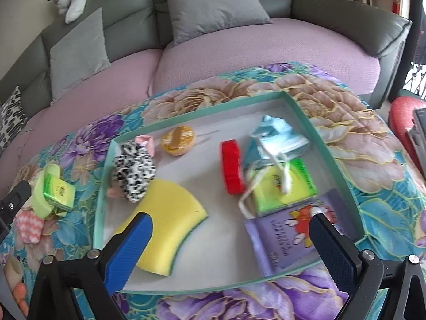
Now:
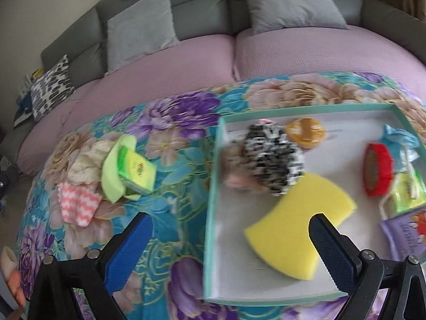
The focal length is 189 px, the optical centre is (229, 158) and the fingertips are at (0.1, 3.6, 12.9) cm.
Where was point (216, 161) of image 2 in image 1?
[103, 179]
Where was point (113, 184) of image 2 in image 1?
[43, 205]
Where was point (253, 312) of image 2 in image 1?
[136, 301]
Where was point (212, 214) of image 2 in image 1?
[98, 222]
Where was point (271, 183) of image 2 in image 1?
[124, 192]
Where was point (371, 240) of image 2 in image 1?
[236, 239]
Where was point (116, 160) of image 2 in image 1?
[42, 186]
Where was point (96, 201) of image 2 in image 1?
[40, 221]
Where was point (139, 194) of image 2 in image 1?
[65, 211]
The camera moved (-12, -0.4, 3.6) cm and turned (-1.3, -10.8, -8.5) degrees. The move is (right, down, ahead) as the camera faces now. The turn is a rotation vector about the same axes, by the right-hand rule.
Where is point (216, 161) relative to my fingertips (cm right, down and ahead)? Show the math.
In image 1: (103, 179)
Lens distortion: too large to triangulate
Depth ≈ 22.2 cm
Right of the camera = (x − centre x) × depth ÷ focal length = (216 − 229) × 22.2 ÷ 189 = -1.5 cm
Down from the camera = (y − centre y) × depth ÷ focal length = (161 − 158) × 22.2 ÷ 189 = 0.4 cm
From the fingertips = (right, down, depth) − fingertips = (-1.5, 0.4, 22.2) − (0.1, 3.6, 12.9) = (-1.6, -3.2, 9.3) cm
Between the fingers? no
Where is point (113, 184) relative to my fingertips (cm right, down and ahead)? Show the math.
In image 1: (43, 205)
Lens distortion: too large to triangulate
Depth ≈ 18.5 cm
Right of the camera ≈ -13.2 cm
Down from the camera ≈ 2.9 cm
From the fingertips = (right, down, depth) − fingertips = (-13.2, 2.9, 18.5) − (0.1, 3.6, 12.9) = (-13.3, -0.7, 5.6) cm
Between the fingers? no
